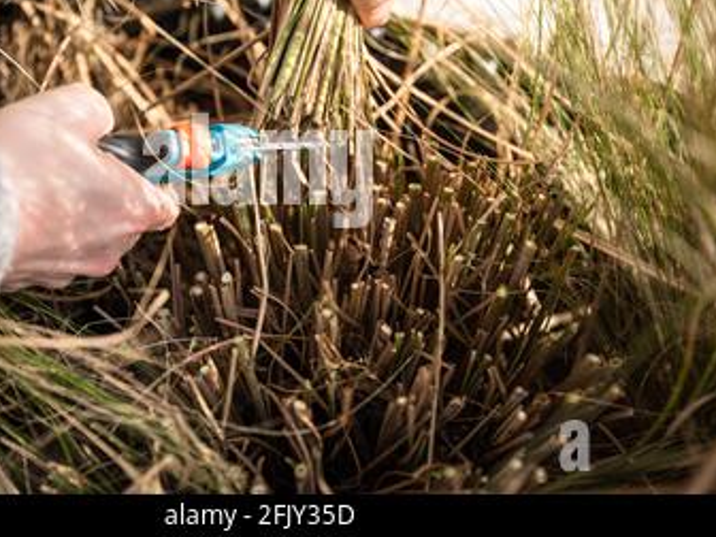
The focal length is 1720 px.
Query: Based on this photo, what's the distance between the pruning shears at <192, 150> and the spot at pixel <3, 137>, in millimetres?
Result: 128
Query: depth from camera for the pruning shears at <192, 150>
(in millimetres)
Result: 902
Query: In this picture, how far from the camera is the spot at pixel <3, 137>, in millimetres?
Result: 806
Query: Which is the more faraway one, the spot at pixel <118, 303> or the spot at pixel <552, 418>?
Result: spot at pixel <118, 303>
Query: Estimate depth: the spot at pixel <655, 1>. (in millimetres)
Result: 850
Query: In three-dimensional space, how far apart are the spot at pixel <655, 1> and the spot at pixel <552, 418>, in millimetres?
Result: 212
